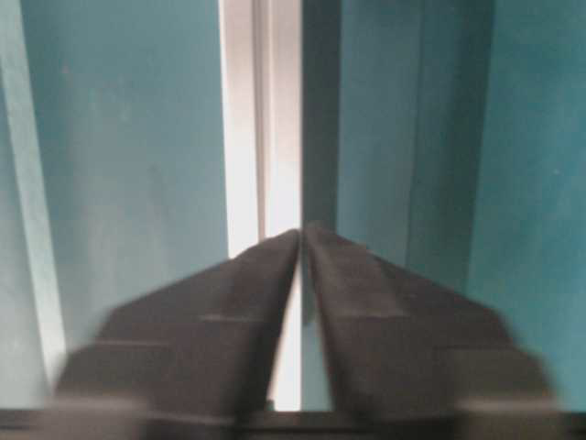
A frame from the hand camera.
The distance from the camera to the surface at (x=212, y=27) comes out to two hundred sixty-one millimetres.
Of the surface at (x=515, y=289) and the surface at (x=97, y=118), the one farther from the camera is the surface at (x=515, y=289).
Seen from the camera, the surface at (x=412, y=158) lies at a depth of two hundred ninety millimetres.
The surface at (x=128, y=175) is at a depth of two hundred eighty-two millimetres.
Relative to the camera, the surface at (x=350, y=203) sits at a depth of two hundred ninety-five millimetres.
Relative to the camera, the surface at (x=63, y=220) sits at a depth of two hundred eighty-seven millimetres.
